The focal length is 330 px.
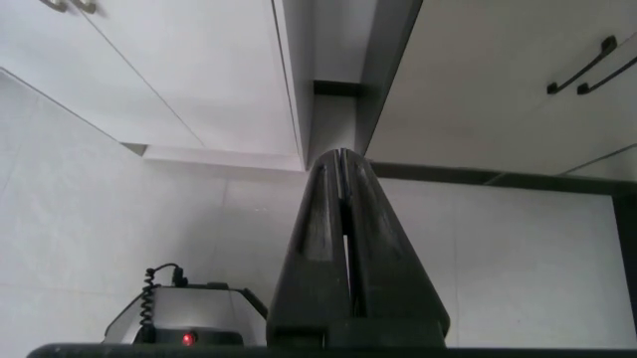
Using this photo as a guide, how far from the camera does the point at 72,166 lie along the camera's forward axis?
1126 mm

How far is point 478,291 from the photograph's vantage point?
107.4 centimetres

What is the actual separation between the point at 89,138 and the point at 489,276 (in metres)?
1.467

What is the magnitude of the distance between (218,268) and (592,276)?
125.8cm

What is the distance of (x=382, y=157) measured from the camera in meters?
0.968

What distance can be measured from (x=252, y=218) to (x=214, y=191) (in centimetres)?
16.1

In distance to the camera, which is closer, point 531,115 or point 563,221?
point 531,115

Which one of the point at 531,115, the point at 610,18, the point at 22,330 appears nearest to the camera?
the point at 610,18

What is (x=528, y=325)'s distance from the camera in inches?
41.66

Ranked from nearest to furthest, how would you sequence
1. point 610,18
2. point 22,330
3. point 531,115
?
point 610,18 → point 531,115 → point 22,330

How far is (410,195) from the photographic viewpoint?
44.52 inches

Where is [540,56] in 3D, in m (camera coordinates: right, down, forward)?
(0.366, -0.196, 0.525)

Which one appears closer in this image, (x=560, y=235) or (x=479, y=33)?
(x=479, y=33)

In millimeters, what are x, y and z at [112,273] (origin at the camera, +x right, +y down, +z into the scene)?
(-662, 319, 1054)

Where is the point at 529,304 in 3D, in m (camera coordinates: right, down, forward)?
(0.709, 0.428, 1.070)

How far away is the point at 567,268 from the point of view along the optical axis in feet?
3.594

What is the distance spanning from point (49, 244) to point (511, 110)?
4.602 ft

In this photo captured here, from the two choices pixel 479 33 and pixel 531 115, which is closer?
pixel 479 33

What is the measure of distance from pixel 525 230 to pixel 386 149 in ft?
2.049

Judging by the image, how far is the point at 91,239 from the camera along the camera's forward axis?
42.32 inches

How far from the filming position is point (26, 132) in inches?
45.48

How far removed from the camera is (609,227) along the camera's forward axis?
112.2 cm

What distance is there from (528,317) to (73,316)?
4.837 ft
